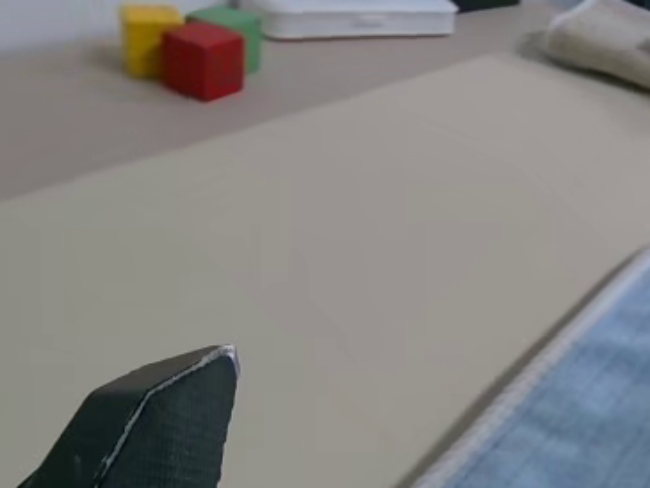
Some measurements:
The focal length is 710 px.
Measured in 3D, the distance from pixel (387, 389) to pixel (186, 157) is 0.217 metres.
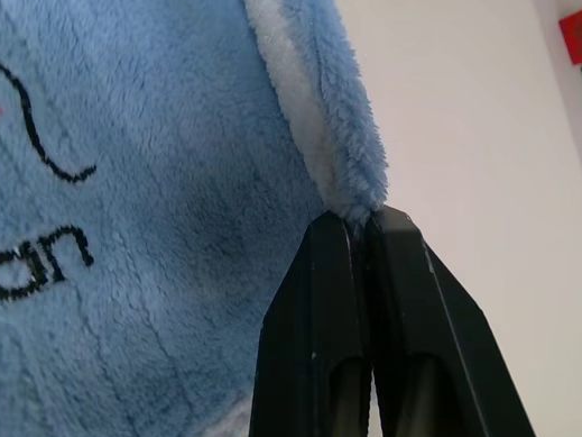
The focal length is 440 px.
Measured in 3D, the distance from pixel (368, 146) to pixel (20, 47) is 0.072 metres.
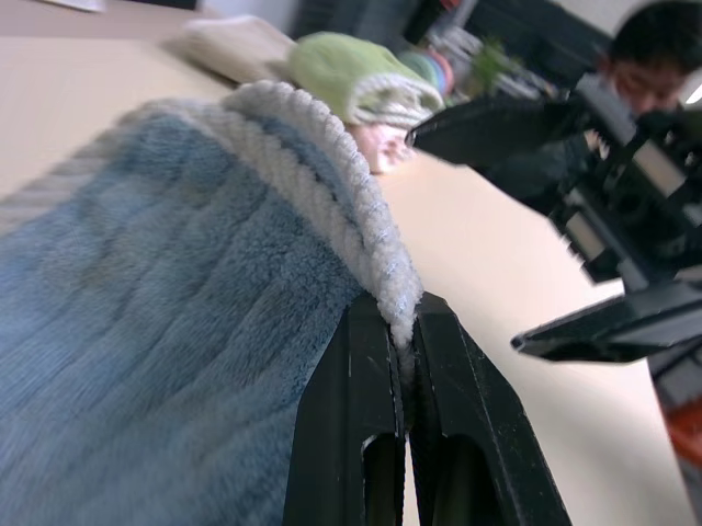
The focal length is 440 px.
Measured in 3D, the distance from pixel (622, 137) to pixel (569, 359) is 0.087 metres.
